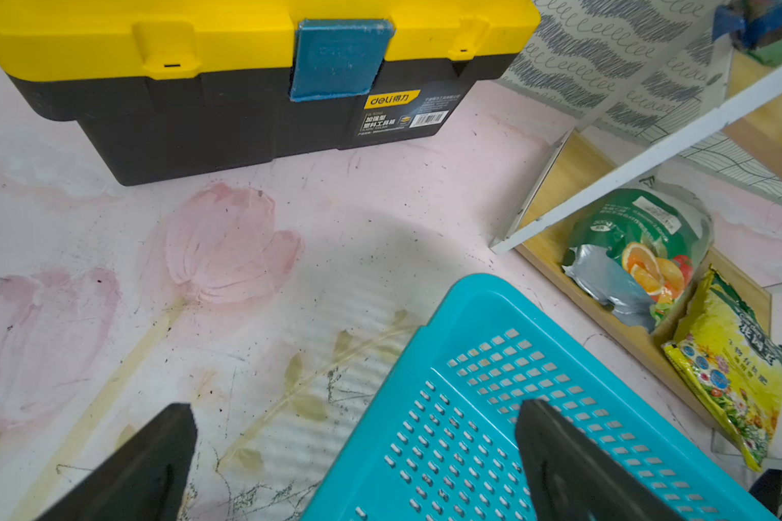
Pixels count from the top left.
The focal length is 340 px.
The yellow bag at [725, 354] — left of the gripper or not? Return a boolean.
False

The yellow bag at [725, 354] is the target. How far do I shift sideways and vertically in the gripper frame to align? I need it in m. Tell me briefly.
Go 0.340 m right and 0.153 m down.

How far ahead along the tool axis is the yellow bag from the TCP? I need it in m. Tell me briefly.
Estimated 0.169 m.

